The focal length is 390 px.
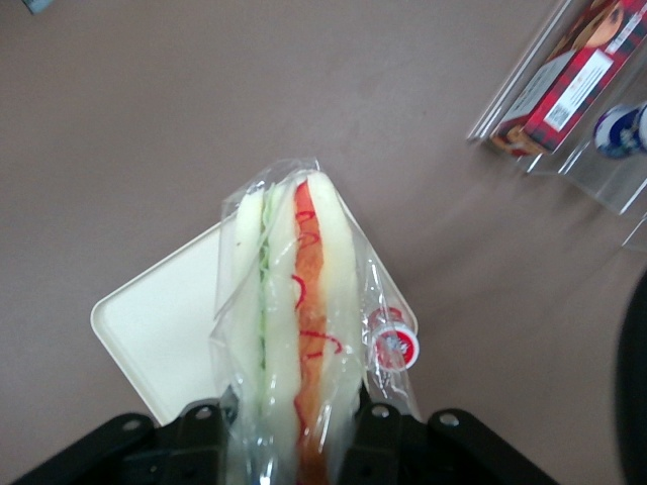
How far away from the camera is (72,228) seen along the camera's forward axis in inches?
19.97

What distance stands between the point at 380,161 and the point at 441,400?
32.5 centimetres

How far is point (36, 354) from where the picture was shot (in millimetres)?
534

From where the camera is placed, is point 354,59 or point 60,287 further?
point 60,287

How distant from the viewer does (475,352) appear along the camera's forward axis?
0.51 meters

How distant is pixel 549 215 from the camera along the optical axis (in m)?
0.48

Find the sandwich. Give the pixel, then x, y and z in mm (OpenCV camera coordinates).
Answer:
[292, 334], at (-12, 31, 133)

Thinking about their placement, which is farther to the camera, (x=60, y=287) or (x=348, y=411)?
(x=60, y=287)

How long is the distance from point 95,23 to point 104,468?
0.55 metres

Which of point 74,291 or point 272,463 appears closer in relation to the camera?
point 272,463

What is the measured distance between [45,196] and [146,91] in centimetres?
19.3

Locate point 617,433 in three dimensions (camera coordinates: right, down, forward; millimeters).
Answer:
(385, 254, 513)

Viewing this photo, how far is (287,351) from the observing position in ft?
0.42

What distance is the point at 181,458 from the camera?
3.26 inches

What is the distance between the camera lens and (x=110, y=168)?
1.621 ft

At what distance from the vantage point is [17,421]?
0.55 metres

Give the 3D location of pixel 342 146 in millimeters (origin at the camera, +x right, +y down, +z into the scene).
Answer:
(17, -119, 477)

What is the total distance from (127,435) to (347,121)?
0.43 metres
